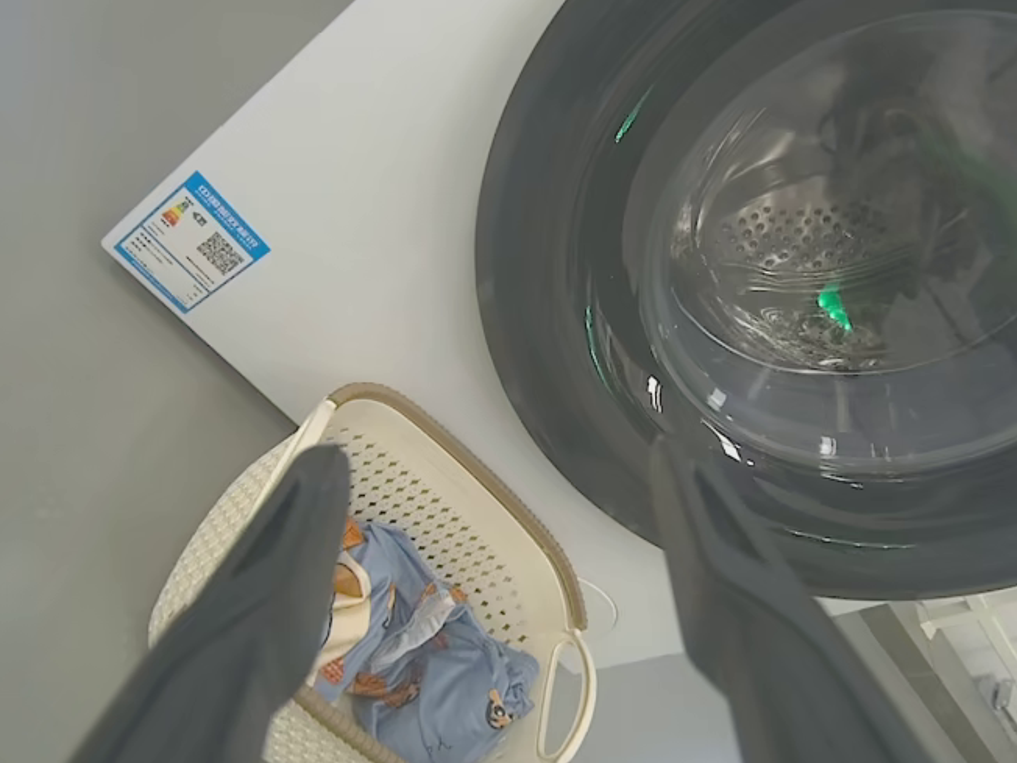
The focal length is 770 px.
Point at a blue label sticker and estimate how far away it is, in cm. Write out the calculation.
Pixel: (191, 245)
Edge pixels: (155, 209), (224, 283)
Size in pixels = √((224 − 155)² + (283 − 209)²) = 101 px
Physical size ≈ 6.4 cm
Depth = focal length × physical size / size in pixels = 770 × 6.4 / 101 = 48.8 cm
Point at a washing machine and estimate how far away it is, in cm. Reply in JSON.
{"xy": [975, 89], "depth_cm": 39.7}
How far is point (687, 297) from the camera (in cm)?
51.3
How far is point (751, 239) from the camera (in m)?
0.48
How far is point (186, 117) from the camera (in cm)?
67.3
